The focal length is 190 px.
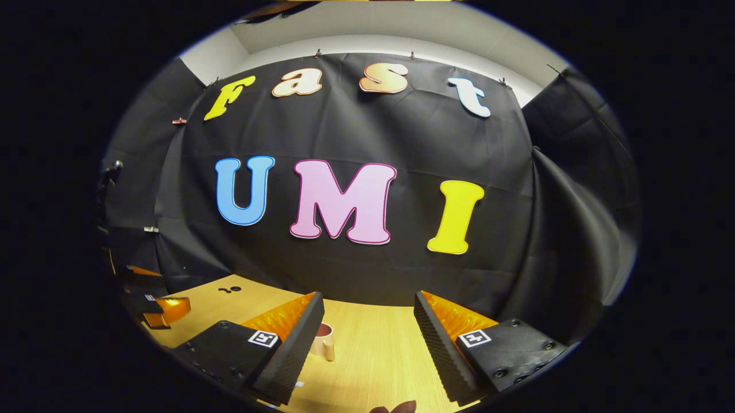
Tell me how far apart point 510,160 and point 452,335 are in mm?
779

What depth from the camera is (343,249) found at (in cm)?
63.3

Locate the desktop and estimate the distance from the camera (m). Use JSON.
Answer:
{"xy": [379, 350], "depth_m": 0.379}

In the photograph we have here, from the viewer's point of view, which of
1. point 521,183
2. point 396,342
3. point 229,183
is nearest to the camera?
point 396,342

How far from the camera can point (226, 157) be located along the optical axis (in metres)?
0.60

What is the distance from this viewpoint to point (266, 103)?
22.84 inches

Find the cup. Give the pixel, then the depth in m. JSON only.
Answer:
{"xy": [323, 341], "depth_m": 0.328}

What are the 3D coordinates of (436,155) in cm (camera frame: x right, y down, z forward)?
(23.8, -22.2, 58.1)

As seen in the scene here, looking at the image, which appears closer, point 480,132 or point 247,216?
point 480,132

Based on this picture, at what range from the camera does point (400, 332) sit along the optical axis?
476mm

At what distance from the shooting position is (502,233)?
1.857 feet

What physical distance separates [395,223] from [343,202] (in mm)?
191

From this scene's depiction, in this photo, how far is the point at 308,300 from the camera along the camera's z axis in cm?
11.8

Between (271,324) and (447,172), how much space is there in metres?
0.65

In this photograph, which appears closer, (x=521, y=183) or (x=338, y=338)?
(x=338, y=338)

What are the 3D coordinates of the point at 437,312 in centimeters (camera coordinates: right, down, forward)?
(4.6, 7.6, 9.9)

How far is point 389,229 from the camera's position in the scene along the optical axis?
2.009ft

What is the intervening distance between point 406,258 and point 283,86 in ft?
3.23

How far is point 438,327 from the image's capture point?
0.265 ft
